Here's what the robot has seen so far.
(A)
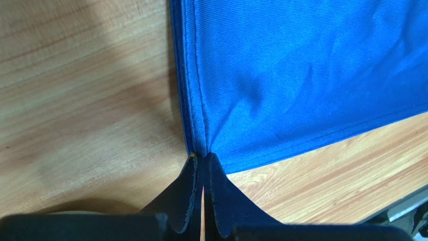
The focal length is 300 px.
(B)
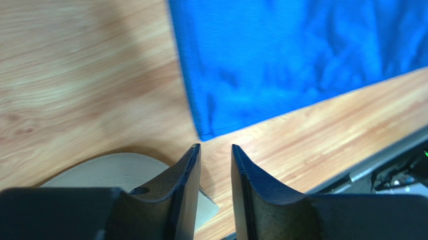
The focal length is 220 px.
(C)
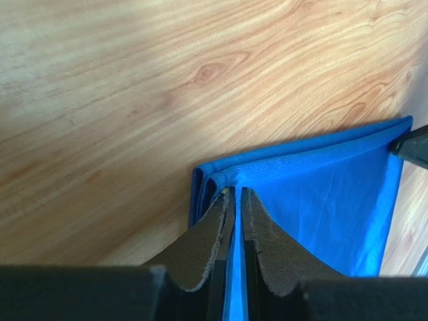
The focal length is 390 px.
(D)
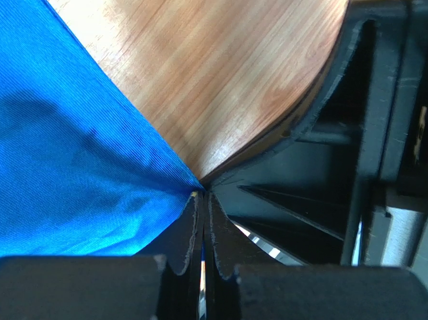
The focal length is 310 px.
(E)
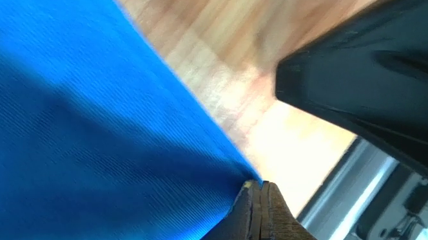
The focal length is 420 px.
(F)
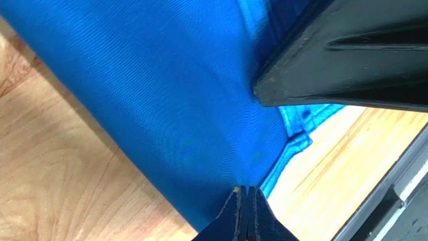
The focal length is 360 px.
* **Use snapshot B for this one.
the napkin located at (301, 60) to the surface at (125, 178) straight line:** 17.6 cm
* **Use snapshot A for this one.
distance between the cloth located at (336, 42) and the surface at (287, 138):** 6.1 cm
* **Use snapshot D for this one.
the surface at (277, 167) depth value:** 12.3 cm
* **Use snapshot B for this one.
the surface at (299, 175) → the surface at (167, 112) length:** 21.6 cm
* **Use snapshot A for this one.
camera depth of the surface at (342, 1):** 13.8 cm
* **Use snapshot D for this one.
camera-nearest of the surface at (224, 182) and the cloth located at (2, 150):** the cloth located at (2, 150)
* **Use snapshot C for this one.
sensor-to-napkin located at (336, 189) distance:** 24.2 cm
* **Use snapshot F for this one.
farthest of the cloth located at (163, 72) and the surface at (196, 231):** the surface at (196, 231)
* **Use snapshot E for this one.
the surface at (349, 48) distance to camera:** 9.9 cm
